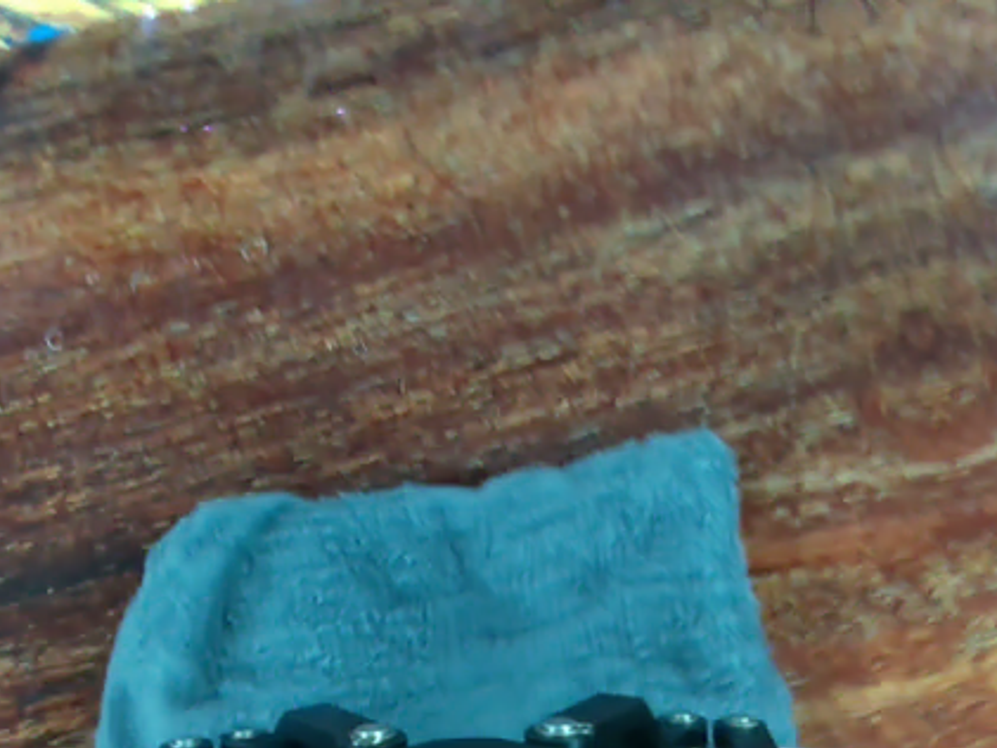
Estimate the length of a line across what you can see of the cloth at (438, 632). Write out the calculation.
Physical size ≈ 16.9 cm
Opposite edges: (108, 684), (750, 584)
Size in pixels = √((750 - 108)² + (684 - 584)²) = 650 px
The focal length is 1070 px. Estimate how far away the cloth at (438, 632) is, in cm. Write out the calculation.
Depth = focal length × physical size / size in pixels = 1070 × 16.9 / 650 = 27.8 cm
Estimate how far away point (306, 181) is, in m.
0.319
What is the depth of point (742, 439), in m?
0.318
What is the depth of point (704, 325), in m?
0.319
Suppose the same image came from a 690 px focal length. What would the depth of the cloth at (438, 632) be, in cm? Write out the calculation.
Depth = focal length × physical size / size in pixels = 690 × 16.9 / 650 = 17.9 cm
